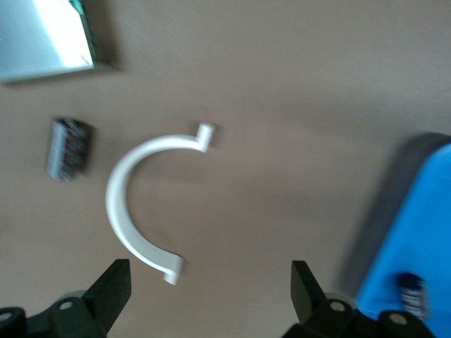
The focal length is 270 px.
**Question:** To nest the dark cylindrical capacitor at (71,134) onto the white curved bracket, which horizontal direction must the dark cylindrical capacitor move as the camera sees it: left or right? Answer in JSON.
**Answer:** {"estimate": "right"}

**Question:** Looking from the camera, where would a wedge on the white curved bracket stop it from drifting sideways into the dark cylindrical capacitor, right or left? Answer in JSON.
**Answer:** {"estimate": "left"}

**Question:** If the items were listed from top to bottom as they appear in the image, would the dark cylindrical capacitor come after the white curved bracket? Answer in JSON.
**Answer:** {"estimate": "no"}

